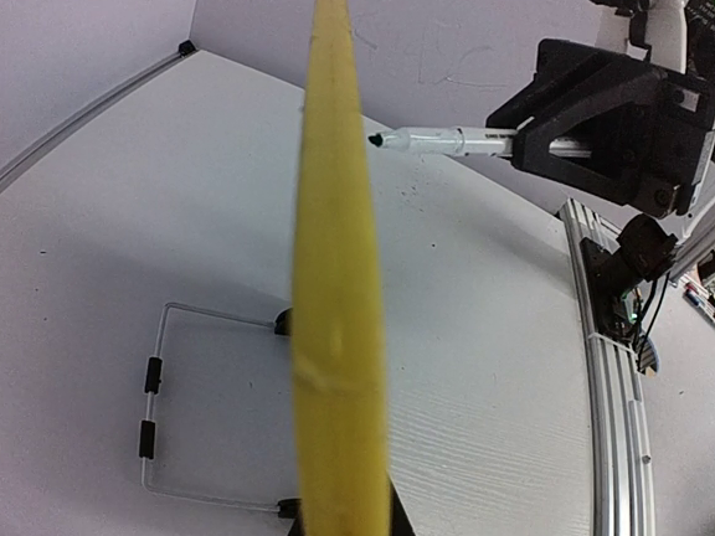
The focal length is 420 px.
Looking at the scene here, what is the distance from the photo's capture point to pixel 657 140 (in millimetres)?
156

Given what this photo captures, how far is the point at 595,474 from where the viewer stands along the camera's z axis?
0.381 m

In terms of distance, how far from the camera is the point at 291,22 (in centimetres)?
60.9

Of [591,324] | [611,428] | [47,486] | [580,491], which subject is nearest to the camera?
[47,486]

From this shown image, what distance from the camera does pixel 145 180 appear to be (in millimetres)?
412

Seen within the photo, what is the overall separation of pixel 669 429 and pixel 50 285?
0.760m

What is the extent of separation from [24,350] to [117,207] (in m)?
0.174

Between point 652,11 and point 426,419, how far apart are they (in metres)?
0.348

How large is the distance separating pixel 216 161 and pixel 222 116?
0.103m

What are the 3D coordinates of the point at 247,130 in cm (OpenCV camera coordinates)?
(-14.5, -18.1, 52.5)

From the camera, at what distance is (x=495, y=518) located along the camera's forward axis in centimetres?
31.8

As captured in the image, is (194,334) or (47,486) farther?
(194,334)

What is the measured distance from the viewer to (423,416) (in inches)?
14.29

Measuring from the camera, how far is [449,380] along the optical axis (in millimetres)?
398

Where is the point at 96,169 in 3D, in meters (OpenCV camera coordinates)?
(-0.287, -0.107, 0.395)

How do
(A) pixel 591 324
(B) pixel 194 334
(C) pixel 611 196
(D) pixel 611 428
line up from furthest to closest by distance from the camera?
(A) pixel 591 324 > (D) pixel 611 428 > (B) pixel 194 334 > (C) pixel 611 196

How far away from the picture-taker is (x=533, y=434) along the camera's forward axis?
0.390 meters

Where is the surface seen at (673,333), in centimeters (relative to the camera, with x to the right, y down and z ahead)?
(57.7, 12.1, 61.8)

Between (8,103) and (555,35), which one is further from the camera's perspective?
(555,35)

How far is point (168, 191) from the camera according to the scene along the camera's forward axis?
41.3 cm

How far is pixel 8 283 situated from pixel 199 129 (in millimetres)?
303

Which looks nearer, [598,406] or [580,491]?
[580,491]

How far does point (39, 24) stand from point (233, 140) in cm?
28.9
